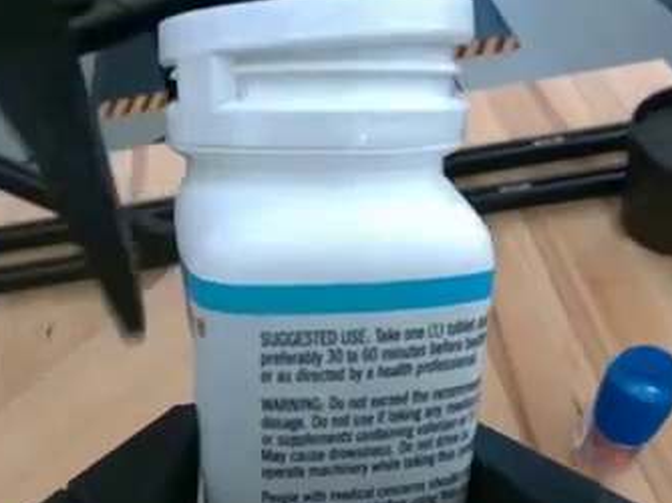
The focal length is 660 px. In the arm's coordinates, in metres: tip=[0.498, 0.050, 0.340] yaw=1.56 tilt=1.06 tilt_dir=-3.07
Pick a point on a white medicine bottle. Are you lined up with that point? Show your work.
White medicine bottle: pixel (326, 296)
Spot straight below the gripper: (320, 428)
Offset right in the image: about 0.004 m
Offset up in the image: about -0.007 m, after correcting for the viewing angle (in raw pixels, the point is above the landing spot)
Image right, in the arm's axes = (cos(yaw), sin(yaw)) = (cos(1.56), sin(1.56)) = (0.011, 1.000)
Image up, in the arm's axes = (-sin(yaw), cos(yaw)) = (-1.000, 0.011)
Move = offset right * image right + offset up * image up = 0.004 * (0.011, 1.000) + (-0.007) * (-1.000, 0.011) = (0.007, 0.004) m
New position = tip + move = (0.498, 0.050) + (0.007, 0.004) = (0.505, 0.054) m
Distance to move = sqrt(0.007^2 + 0.004^2) = 0.008 m
Lined up (within 0.02 m)? 0.008 < 0.02, so yes
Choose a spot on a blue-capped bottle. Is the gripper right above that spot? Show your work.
Blue-capped bottle: pixel (632, 413)
Spot straight below the gripper: (320, 428)
Offset right in the image: about 0.170 m
Offset up in the image: about 0.144 m
Image right, in the arm's axes = (cos(yaw), sin(yaw)) = (cos(1.56), sin(1.56)) = (0.011, 1.000)
Image up, in the arm's axes = (-sin(yaw), cos(yaw)) = (-1.000, 0.011)
Move = offset right * image right + offset up * image up = 0.170 * (0.011, 1.000) + 0.144 * (-1.000, 0.011) = (-0.142, 0.172) m
New position = tip + move = (0.498, 0.050) + (-0.142, 0.172) = (0.356, 0.222) m
Distance to move = sqrt((-0.142)^2 + 0.172^2) = 0.223 m
Lined up (within 0.02 m)? 0.223 >= 0.02, so no
